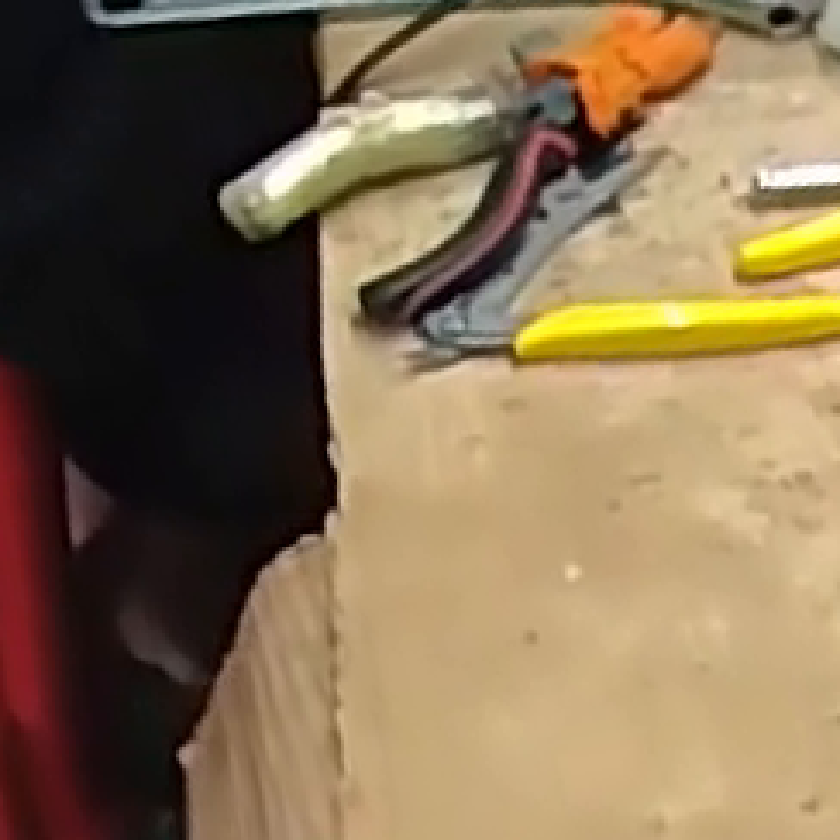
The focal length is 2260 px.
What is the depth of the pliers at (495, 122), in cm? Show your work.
Edges: (358, 296), (716, 25)
Real size parallel to the image plane ~ 12.7 cm
Apparent size = sqrt((716 - 358)**2 + (296 - 25)**2) = 449 px
Depth = focal length * real size / apparent size = 2260 * 12.7 / 449 = 63.9 cm
